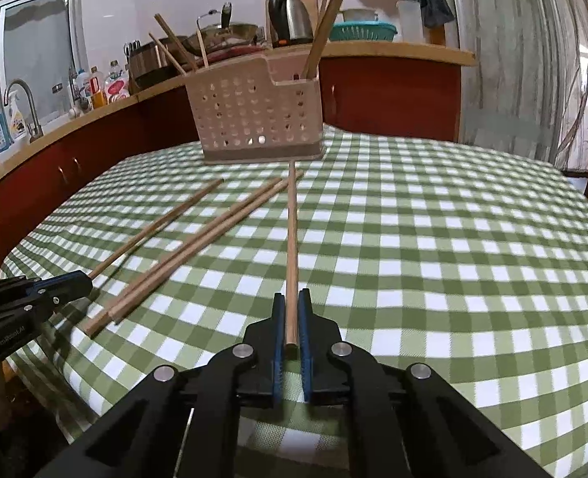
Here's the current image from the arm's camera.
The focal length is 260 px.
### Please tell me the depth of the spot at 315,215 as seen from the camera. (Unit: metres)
~0.217 metres.

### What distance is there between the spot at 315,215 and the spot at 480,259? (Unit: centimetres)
~14.0 centimetres.

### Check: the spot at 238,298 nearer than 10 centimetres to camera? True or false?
False.

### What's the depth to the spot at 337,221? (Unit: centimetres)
~20.7 centimetres.

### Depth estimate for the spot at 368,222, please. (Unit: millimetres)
~200 millimetres.

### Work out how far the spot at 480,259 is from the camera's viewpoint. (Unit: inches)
~5.9 inches.

